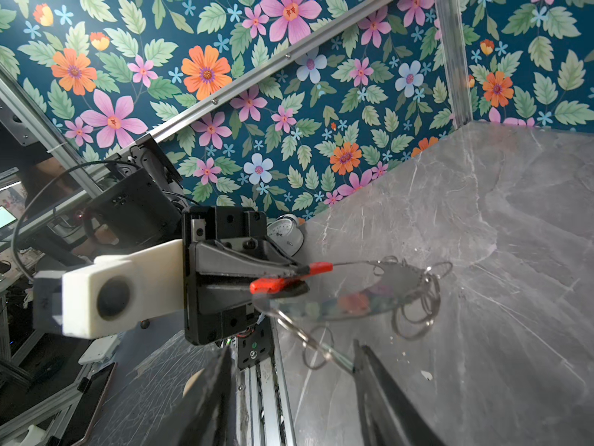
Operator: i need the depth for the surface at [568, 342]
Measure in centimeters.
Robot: Approximately 28.6 cm.
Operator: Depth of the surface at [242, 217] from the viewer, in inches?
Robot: Approximately 8.8 in.
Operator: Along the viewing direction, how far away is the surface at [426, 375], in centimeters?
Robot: Approximately 32.5 cm.
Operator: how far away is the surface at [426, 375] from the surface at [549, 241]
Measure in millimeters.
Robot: Approximately 267 mm.
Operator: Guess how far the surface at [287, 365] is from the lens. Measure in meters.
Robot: Approximately 0.424 m.
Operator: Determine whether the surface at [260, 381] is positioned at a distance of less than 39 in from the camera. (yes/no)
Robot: Yes.
